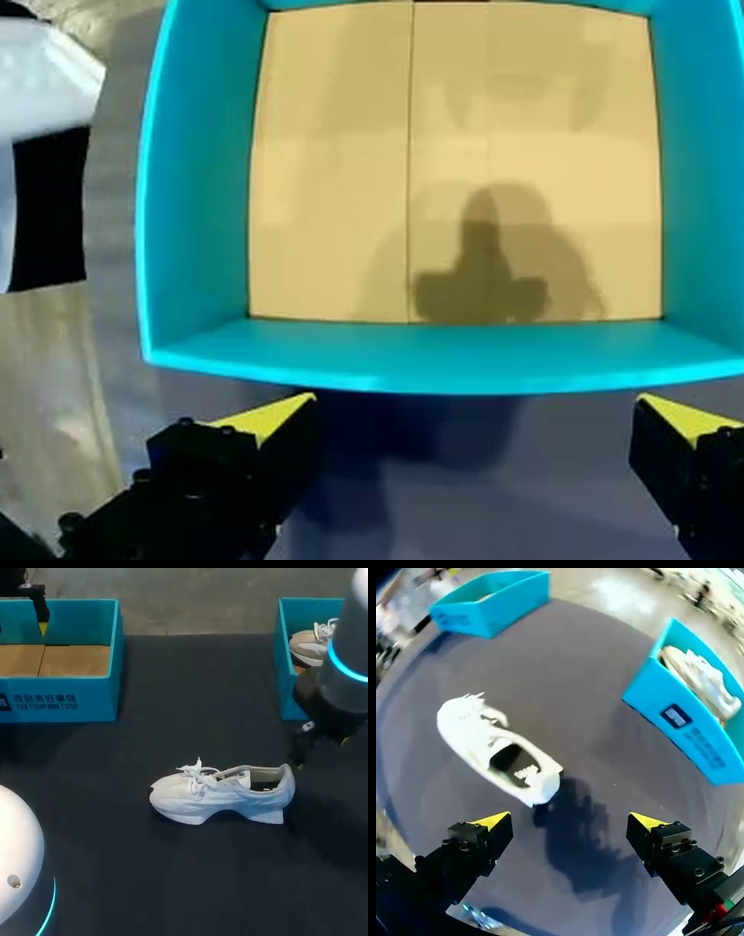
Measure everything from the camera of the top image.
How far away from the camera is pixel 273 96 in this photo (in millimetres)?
364

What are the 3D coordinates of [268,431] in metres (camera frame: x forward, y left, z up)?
(0.096, 0.025, -0.035)

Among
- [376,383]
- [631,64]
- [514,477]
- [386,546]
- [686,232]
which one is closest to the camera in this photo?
[376,383]

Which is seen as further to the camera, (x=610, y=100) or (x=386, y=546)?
(x=386, y=546)

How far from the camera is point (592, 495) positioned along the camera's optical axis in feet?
1.09

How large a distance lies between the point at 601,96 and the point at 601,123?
2.4 cm

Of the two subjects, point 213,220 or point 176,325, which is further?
point 213,220

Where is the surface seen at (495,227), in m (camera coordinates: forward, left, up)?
(0.329, -0.096, 0.040)

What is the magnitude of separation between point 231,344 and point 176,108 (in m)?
0.16

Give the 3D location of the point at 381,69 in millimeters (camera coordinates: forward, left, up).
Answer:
(338, -2, 175)

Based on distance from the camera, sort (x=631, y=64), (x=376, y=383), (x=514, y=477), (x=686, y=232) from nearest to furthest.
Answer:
(x=376, y=383), (x=686, y=232), (x=631, y=64), (x=514, y=477)

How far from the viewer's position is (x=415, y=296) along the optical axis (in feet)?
1.14

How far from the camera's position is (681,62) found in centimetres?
23.2

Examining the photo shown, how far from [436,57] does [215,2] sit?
7.54 inches

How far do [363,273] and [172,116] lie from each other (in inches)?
7.59

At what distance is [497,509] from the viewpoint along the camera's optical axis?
354 mm

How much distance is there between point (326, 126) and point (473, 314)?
0.648 feet

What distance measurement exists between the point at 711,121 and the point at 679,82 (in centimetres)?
6.2

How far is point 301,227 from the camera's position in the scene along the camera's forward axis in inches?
14.45

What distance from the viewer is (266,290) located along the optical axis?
38.0 centimetres

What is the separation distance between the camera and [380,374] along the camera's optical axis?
22.5 centimetres

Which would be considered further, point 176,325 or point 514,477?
point 514,477

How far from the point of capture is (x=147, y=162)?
249 mm
